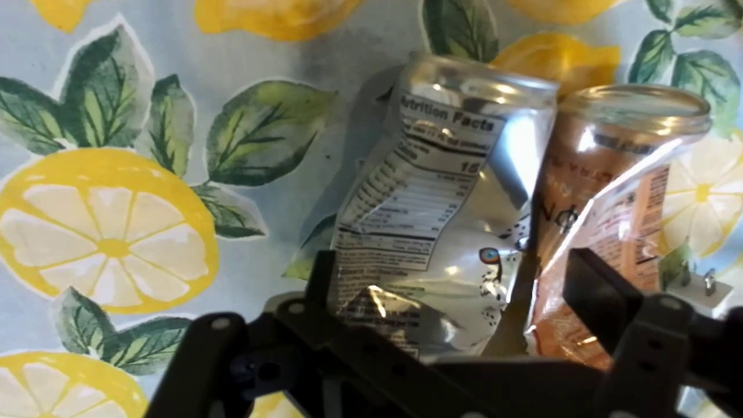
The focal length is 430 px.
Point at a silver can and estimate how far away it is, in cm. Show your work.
Pixel: (432, 227)
Endpoints: (355, 184), (528, 232)
Size in pixels = √((528 - 355)² + (232 - 184)²) = 180 px
Real size ≈ 7.1 cm
Distance = focal length × real size / size in pixels = 430 × 7.1 / 180 = 17.0 cm
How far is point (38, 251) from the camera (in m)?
0.170
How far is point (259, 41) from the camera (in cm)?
15.9
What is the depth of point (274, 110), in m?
0.169
